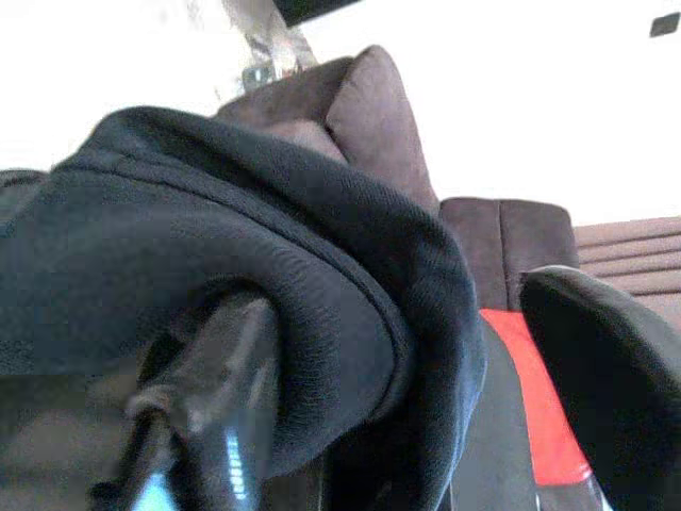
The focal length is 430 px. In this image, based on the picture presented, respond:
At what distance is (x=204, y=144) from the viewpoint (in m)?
0.11

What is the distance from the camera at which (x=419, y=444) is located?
3.87 inches

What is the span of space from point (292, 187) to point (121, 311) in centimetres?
4.8

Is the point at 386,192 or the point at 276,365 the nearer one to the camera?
the point at 276,365

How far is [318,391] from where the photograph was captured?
0.265 feet

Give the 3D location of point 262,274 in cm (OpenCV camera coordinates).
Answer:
(-1.5, 0.4, 8.2)

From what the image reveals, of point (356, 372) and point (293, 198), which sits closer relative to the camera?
point (356, 372)

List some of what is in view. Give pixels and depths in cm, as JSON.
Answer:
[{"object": "dark garment", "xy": [266, 244], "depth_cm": 8.6}]

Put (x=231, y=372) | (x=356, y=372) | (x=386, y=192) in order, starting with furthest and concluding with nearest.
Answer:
(x=386, y=192) → (x=356, y=372) → (x=231, y=372)

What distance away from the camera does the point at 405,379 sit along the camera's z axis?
105mm

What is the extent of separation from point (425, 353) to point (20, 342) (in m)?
0.09

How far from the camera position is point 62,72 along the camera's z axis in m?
0.82

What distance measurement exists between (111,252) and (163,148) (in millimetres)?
33

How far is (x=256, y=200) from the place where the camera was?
10.1 cm

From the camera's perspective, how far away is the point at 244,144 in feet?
0.36

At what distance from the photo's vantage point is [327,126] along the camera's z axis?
0.92m

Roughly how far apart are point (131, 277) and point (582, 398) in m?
0.09

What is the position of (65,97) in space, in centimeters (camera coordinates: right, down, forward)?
(-53.1, -29.6, 82.4)
